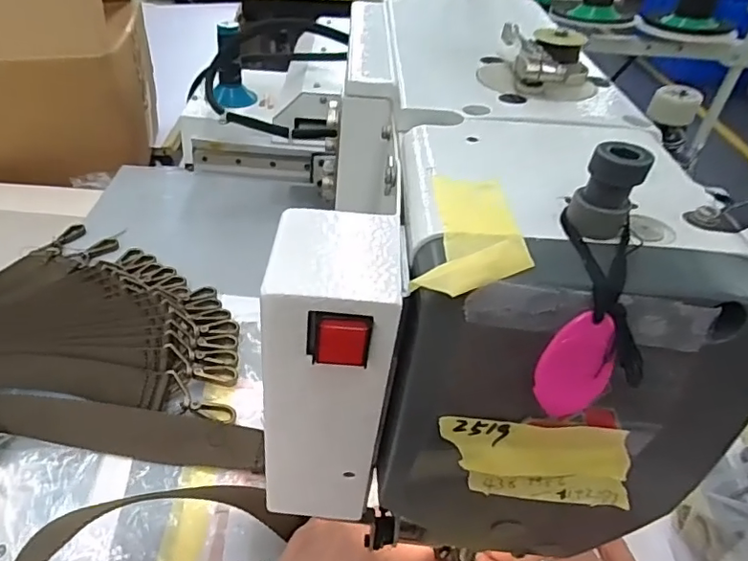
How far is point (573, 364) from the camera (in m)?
0.158
